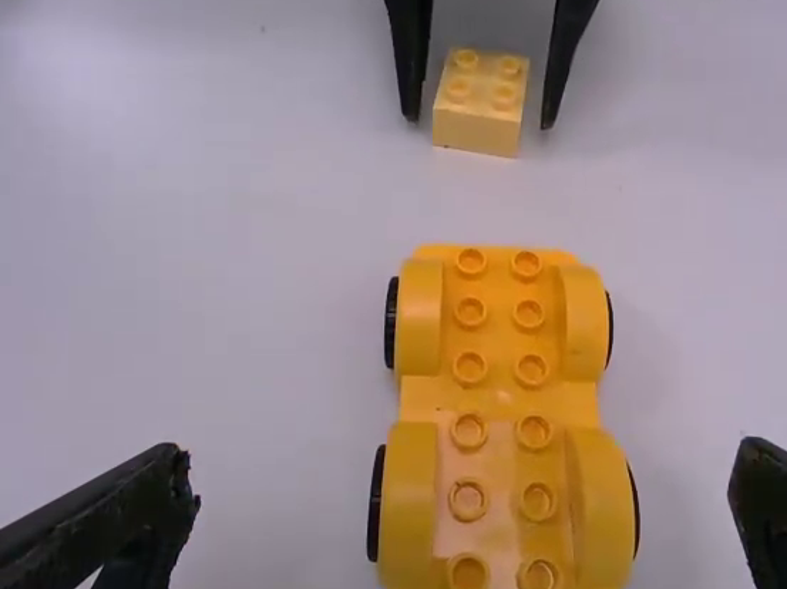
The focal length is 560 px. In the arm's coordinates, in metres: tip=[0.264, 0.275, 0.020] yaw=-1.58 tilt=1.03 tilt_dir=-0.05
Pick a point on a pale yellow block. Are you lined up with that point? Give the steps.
Pale yellow block: pixel (478, 103)
Spot straight below the gripper: (450, 512)
Offset right in the picture ~ 0.009 m
Offset up in the picture ~ 0.138 m
Picture right, in the arm's axes = (cos(yaw), sin(yaw)) = (cos(-1.58), sin(-1.58)) = (-0.009, -1.000)
Picture up, in the arm's axes = (-sin(yaw), cos(yaw)) = (1.000, -0.009)
Move = offset right * picture right + offset up * picture up = 0.009 * (-0.009, -1.000) + 0.138 * (1.000, -0.009) = (0.138, -0.010) m
Target = tip + move = (0.264, 0.275) + (0.138, -0.010) = (0.402, 0.265) m
Length of the move = sqrt(0.138**2 + (-0.010)**2) = 0.138 m
Lined up (within 0.02 m)? 0.138 >= 0.02, so no
